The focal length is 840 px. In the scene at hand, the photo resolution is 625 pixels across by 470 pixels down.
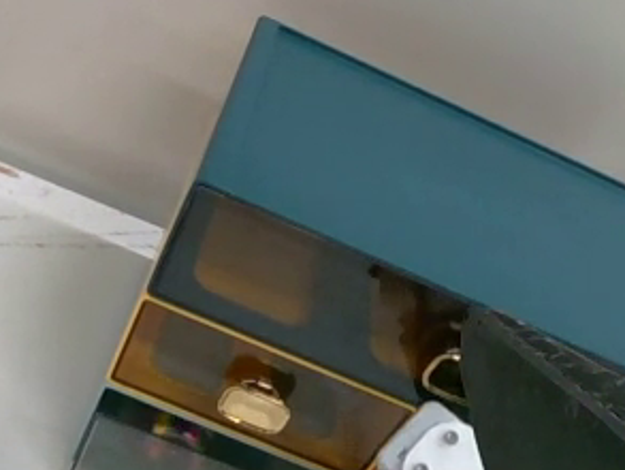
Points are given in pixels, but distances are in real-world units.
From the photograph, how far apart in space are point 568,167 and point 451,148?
0.358ft

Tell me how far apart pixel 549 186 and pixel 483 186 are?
2.66 inches

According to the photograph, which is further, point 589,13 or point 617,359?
point 589,13

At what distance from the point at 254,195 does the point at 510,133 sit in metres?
0.270

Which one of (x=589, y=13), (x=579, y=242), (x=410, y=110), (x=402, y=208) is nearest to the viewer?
(x=402, y=208)

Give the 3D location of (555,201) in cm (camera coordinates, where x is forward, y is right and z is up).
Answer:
(55.1, 15.5, 2.1)

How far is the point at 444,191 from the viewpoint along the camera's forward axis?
49.6 centimetres

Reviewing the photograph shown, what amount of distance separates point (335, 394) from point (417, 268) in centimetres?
8.9

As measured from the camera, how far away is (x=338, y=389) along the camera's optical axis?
1.484 feet

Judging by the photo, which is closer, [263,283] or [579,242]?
[263,283]

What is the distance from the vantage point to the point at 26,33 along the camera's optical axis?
26.83 inches

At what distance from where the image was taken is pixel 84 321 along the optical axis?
608 mm

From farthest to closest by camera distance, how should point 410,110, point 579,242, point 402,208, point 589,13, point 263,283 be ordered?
point 589,13 → point 410,110 → point 579,242 → point 402,208 → point 263,283

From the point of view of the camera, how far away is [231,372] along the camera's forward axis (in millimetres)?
452

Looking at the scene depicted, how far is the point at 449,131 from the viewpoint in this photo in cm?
56.4

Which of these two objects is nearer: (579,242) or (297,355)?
(297,355)

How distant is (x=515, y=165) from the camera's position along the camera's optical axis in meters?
0.567

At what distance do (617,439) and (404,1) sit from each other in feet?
1.954

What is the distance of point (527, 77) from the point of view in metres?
0.677

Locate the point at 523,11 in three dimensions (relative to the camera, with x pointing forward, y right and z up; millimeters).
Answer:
(647, 159, 169)

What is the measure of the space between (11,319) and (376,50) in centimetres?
34.9

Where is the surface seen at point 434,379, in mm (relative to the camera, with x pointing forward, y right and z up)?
(431, 61, -73)

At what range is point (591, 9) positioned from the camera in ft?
2.110
